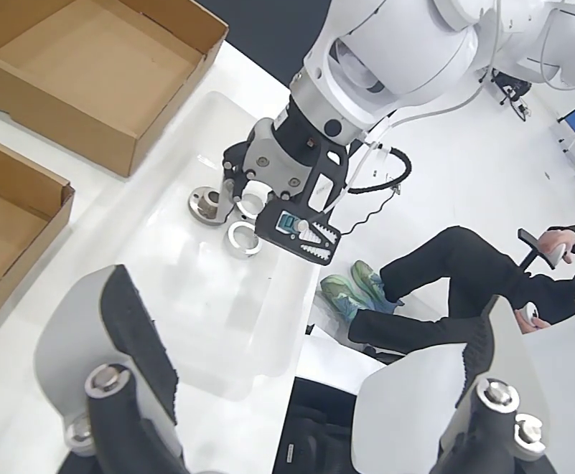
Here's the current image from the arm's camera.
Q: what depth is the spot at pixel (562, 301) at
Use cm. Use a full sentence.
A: In camera coordinates, the spot at pixel (562, 301) has a depth of 103.9cm.
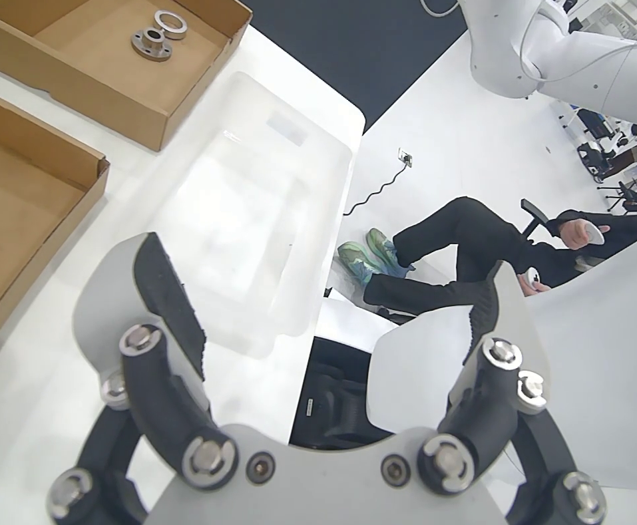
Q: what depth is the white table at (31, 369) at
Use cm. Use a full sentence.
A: In camera coordinates, the white table at (31, 369) has a depth of 27.1cm.
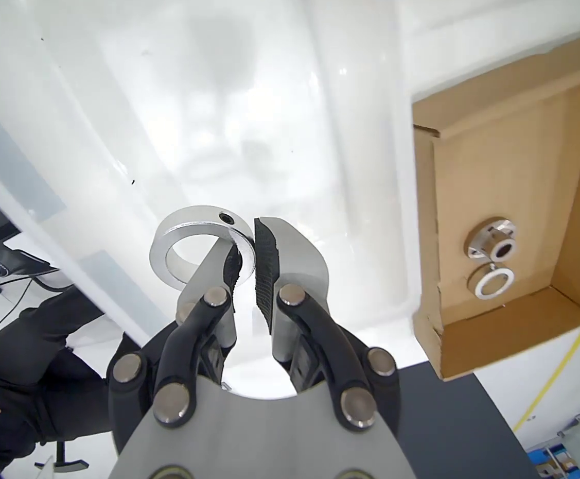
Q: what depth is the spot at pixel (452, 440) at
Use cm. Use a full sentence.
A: In camera coordinates, the spot at pixel (452, 440) has a depth of 68.7cm.
